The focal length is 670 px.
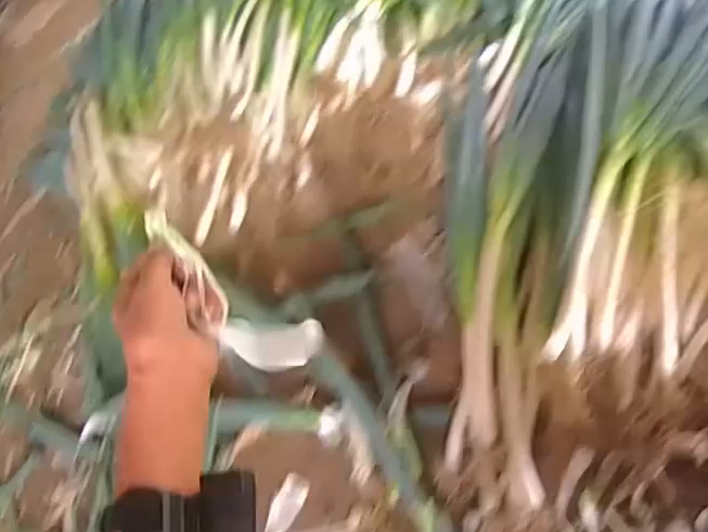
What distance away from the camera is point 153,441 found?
0.413 m

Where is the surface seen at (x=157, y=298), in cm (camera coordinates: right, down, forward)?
(-14.1, 1.7, 46.5)

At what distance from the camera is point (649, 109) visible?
0.958m

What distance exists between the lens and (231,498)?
39.3 centimetres

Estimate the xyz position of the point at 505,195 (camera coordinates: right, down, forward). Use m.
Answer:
(0.227, -0.111, 1.009)

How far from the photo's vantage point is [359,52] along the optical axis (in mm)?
1209

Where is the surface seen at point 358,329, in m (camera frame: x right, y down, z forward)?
(0.008, 0.106, 1.114)

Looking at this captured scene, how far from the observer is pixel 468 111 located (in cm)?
110.9

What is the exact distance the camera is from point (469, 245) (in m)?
1.006

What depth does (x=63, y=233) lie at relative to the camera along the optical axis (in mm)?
1610

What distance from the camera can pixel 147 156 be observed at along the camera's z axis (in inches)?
56.16

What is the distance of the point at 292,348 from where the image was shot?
0.550m
